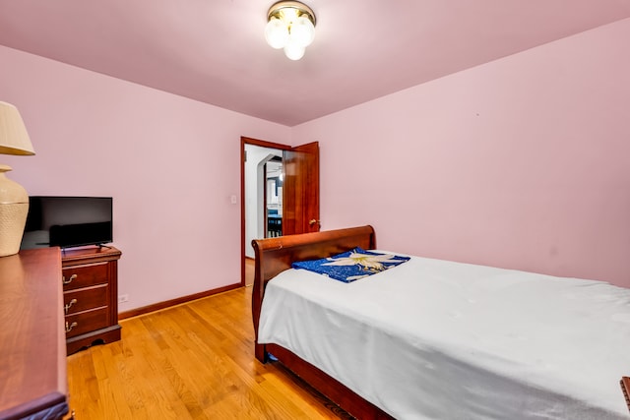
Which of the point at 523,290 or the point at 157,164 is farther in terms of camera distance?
the point at 157,164

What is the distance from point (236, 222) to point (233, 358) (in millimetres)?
1889

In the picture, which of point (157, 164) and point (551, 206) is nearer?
point (551, 206)

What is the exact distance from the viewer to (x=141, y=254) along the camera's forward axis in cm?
280

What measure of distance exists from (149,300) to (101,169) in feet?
4.59

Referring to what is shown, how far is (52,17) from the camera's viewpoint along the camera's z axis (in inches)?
70.1

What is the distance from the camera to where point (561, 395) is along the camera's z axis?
840mm

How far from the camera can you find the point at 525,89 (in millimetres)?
2221

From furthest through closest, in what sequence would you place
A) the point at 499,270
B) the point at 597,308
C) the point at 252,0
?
the point at 499,270
the point at 252,0
the point at 597,308

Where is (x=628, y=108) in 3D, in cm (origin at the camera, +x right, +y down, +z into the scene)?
(217, -70, 187)

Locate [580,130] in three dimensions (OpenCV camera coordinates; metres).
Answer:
(1.98, -0.60, 2.02)

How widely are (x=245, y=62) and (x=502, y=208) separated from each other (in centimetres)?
257

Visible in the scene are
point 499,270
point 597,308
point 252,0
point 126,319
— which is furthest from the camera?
point 126,319

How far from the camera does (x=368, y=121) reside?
3.29 metres

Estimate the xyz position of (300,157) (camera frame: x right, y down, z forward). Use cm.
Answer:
(-21, -78, 404)

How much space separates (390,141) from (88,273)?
3115mm

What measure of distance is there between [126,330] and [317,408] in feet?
6.47

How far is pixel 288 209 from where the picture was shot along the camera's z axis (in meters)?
4.26

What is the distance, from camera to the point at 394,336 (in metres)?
1.21

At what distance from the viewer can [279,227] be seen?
6.69 m

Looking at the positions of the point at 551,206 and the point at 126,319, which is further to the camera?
the point at 126,319

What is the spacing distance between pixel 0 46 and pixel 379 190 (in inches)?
140

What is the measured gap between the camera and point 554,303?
1429mm
